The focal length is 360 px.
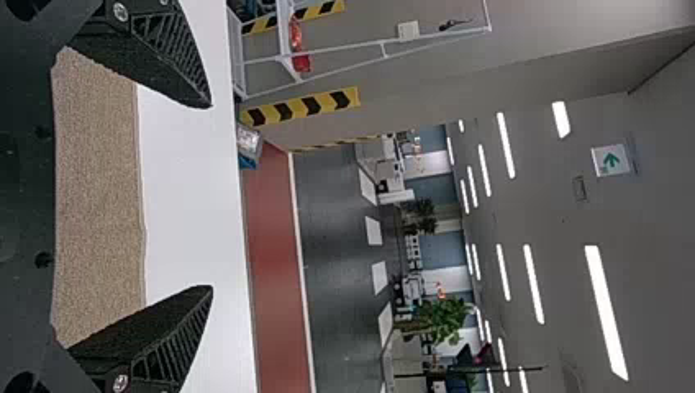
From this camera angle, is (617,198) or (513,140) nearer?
(617,198)

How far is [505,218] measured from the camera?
23.926 ft

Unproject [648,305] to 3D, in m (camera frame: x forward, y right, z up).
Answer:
(2.822, 2.364, -0.885)

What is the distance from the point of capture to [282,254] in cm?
298.4

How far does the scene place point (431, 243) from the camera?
11108 millimetres

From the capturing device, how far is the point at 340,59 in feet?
7.411

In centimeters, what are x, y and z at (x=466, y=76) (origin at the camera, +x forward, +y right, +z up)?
(209.6, 67.0, 70.3)

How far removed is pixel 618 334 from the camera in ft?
10.974

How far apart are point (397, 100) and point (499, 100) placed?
788 mm

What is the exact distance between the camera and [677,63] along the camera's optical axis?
2136mm

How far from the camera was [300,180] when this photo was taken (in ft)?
12.068

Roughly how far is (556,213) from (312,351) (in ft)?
11.317

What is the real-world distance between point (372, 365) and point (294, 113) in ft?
15.105

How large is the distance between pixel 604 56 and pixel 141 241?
99.52 inches

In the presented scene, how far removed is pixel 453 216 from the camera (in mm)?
11055

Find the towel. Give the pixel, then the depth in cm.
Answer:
[99,197], 32.5 cm

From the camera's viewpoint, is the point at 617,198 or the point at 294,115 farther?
the point at 617,198

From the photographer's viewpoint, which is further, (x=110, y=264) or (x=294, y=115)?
(x=294, y=115)
